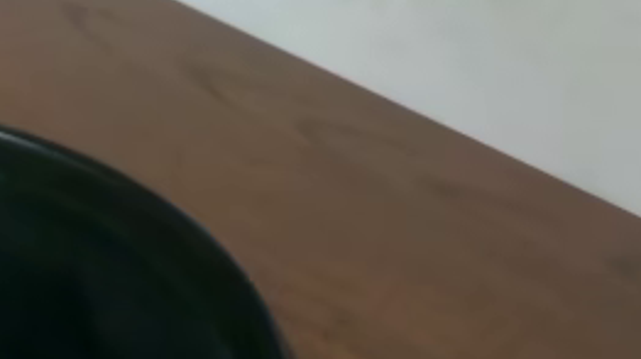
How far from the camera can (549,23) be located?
0.589 m

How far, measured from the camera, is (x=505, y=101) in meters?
0.626

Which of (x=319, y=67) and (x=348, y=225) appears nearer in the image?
(x=348, y=225)

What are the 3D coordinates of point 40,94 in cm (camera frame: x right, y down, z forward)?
(-16.8, -5.2, 51.8)

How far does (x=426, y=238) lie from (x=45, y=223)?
0.712ft

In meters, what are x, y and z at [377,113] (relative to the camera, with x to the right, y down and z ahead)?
(0.048, -0.052, 0.636)

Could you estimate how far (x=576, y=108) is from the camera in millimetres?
602

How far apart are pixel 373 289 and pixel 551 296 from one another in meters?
0.120

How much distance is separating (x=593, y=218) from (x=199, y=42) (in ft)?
1.115

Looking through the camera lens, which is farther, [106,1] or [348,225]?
[106,1]

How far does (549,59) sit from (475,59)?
0.059 meters

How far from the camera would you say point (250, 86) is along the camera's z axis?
0.617m

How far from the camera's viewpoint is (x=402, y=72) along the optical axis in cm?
65.6

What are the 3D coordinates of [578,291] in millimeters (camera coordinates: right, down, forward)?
(163, 71, 481)

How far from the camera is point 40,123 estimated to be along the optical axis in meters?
0.489

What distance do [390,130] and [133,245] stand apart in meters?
0.271

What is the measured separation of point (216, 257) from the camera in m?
0.395

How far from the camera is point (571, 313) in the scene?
45.9 centimetres

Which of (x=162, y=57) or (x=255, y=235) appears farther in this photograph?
(x=162, y=57)

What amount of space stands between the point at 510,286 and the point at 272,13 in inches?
13.32

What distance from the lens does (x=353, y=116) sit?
2.032 ft
